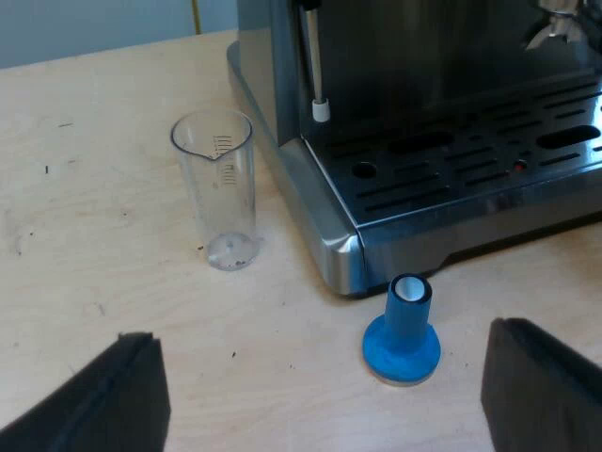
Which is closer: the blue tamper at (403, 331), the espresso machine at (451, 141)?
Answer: the blue tamper
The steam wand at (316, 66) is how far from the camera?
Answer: 0.402 meters
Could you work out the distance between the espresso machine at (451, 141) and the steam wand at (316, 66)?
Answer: 0.130 meters
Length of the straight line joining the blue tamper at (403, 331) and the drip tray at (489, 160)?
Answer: 0.167 meters
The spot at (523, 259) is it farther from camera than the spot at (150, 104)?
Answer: no
